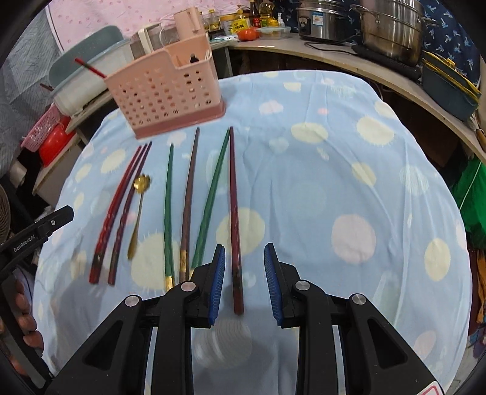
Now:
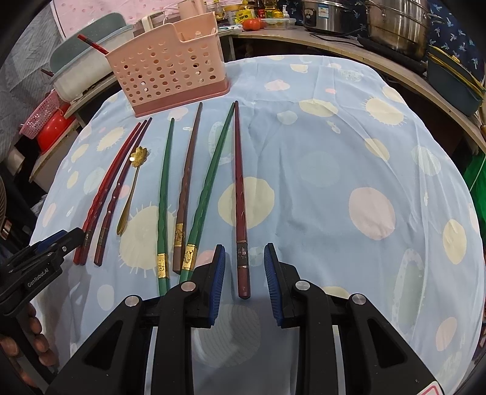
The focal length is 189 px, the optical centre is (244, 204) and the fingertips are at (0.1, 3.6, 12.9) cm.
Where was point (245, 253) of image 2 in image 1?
[239, 277]
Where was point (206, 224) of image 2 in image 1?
[206, 252]
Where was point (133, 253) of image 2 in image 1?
[144, 276]
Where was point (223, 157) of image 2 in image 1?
[219, 187]
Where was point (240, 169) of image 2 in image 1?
[235, 199]
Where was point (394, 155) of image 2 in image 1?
[381, 178]
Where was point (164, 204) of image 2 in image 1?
[168, 232]
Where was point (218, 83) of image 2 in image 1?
[214, 107]
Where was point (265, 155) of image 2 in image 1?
[257, 186]
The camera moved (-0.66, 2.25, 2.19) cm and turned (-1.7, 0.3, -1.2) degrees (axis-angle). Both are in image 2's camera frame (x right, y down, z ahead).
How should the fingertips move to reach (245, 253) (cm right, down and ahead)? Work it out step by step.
Match in image 1: (239, 277)
Lens distortion: too large to triangulate
Depth by eye ≈ 13.0 cm
Right of the camera = (x - centre x) · depth / focal length = (245 - 244) · 13.0 / 189 = 0.1 cm
Down from the camera = (y - centre y) · depth / focal length = (253 - 204) · 13.0 / 189 = 3.4 cm
Offset = (right, down, depth) - fingertips = (0.1, 3.4, 13.0) - (0.1, 3.6, 12.9) = (0.0, -0.2, 0.1) cm
Between the fingers? yes
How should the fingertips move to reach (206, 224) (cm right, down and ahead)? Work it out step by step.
Match in image 1: (206, 252)
Lens distortion: too large to triangulate
Depth by eye ≈ 14.8 cm
Right of the camera = (x - centre x) · depth / focal length = (206 - 244) · 14.8 / 189 = -3.0 cm
Down from the camera = (y - centre y) · depth / focal length = (224 - 204) · 14.8 / 189 = 1.6 cm
Offset = (right, down, depth) - fingertips = (-3.0, 1.6, 14.8) - (0.1, 3.6, 12.9) = (-3.1, -2.0, 1.9) cm
Between the fingers? no
